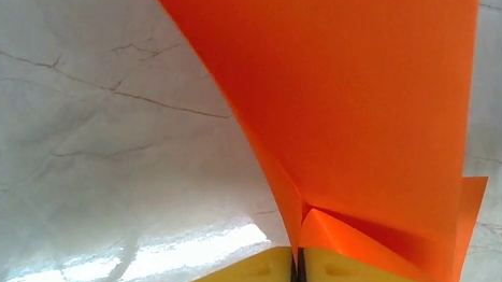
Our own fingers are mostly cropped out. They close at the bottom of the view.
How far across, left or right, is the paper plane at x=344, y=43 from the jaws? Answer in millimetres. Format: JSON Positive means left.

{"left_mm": -14}

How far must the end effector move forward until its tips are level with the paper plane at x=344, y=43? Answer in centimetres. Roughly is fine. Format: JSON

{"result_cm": 5}

